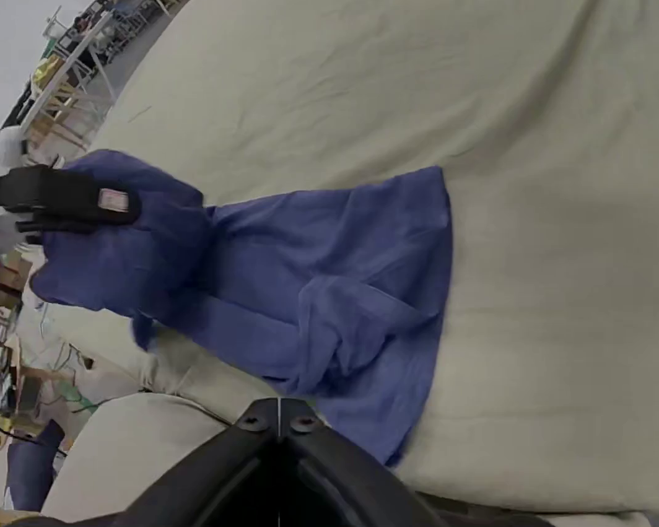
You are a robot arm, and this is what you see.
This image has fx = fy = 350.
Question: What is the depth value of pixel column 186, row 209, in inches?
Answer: 11.7

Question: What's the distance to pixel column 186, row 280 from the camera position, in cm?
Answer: 32.7

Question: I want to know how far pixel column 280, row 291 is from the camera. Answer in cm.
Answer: 29.2

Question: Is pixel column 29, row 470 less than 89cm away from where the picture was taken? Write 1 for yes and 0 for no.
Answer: 1

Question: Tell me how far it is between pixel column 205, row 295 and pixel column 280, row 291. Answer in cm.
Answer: 8.2

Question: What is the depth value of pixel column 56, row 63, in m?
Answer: 0.912

